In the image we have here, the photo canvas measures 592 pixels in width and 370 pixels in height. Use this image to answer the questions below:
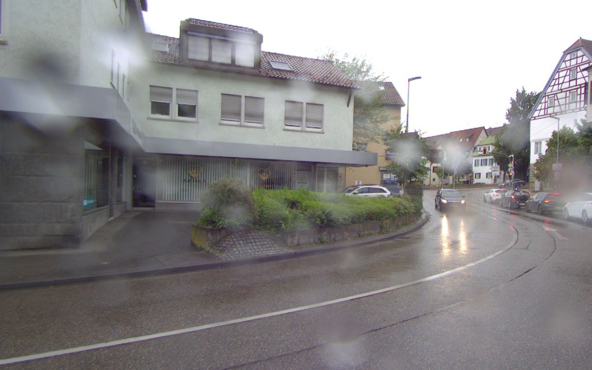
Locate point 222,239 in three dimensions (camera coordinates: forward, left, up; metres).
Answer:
(9.25, 1.80, -1.27)

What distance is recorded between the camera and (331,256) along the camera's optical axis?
11343 mm

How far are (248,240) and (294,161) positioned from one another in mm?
10984

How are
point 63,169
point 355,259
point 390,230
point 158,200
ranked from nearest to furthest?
1. point 63,169
2. point 355,259
3. point 390,230
4. point 158,200

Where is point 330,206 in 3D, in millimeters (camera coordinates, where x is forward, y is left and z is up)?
(11823, -1101, -651)

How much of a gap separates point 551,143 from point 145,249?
4573 centimetres

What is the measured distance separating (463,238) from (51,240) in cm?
1136

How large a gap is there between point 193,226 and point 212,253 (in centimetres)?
134

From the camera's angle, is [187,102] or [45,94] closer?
[45,94]

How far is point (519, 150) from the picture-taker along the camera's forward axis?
68939 mm

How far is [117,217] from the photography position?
1338 cm

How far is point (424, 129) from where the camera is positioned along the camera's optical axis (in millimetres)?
19683

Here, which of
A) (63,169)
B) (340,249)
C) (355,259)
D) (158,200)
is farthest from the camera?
(158,200)

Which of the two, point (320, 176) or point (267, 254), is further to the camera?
point (320, 176)

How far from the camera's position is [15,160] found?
8663mm

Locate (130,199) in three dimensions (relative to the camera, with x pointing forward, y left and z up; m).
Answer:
(17.89, 7.69, -0.66)

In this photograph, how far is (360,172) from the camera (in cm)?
3391

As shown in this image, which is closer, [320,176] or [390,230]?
[390,230]

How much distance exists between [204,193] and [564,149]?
1726 inches

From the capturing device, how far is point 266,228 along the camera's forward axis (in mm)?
10151

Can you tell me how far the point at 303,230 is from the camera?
10652mm

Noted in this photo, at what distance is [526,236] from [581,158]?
2789 cm

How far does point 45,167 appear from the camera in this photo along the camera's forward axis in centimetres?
879
